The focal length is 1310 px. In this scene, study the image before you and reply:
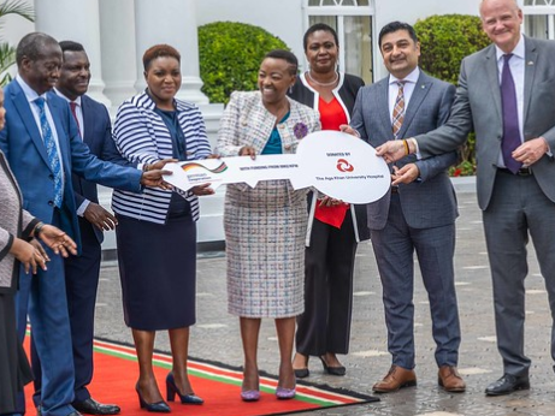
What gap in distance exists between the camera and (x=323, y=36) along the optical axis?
7.41m

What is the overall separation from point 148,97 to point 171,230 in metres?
0.69

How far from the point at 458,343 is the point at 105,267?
7.14 meters

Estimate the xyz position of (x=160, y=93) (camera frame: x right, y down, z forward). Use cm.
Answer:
(-59, -58, 661)

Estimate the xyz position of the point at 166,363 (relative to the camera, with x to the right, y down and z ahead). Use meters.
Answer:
(-0.69, 0.97, 8.08)

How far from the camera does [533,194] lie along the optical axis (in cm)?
670

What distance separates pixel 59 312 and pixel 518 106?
2555 mm

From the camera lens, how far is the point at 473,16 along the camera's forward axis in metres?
24.9

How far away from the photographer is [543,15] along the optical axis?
26.8 m

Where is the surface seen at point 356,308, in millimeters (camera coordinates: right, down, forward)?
(629, 796, 10367)

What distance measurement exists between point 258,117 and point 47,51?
128 cm

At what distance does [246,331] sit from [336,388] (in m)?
0.66

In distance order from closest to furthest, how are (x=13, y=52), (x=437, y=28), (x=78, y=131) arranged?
(x=78, y=131) < (x=13, y=52) < (x=437, y=28)

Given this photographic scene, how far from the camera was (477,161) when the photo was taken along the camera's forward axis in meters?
6.93

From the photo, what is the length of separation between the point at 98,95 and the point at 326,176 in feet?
30.6

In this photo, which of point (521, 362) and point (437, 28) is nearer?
point (521, 362)

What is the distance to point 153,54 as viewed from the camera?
6606 millimetres

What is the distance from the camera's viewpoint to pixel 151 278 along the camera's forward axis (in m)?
6.62

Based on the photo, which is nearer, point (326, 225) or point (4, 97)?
point (4, 97)

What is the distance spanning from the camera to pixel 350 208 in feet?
24.6

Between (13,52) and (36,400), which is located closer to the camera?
(36,400)

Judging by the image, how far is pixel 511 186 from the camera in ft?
22.2

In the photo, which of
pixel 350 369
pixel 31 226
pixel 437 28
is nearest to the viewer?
pixel 31 226
